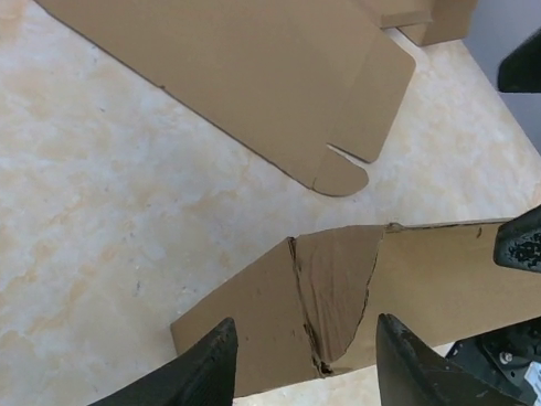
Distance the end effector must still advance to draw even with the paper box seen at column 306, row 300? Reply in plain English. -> The axial distance from the jaws to the paper box seen at column 306, row 300 is 3.7 centimetres.
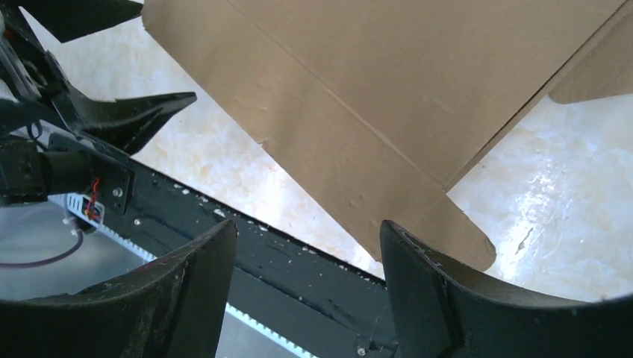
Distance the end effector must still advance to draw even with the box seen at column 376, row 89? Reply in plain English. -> The axial distance from the jaws to the box is 9.5 centimetres.
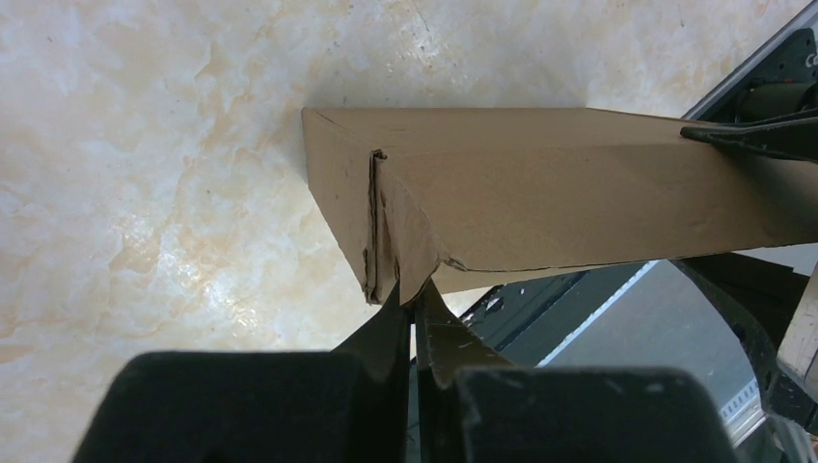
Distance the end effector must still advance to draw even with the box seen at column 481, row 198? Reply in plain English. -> The axial distance from the jaws to the box seen at column 481, row 198 is 1.3 centimetres.
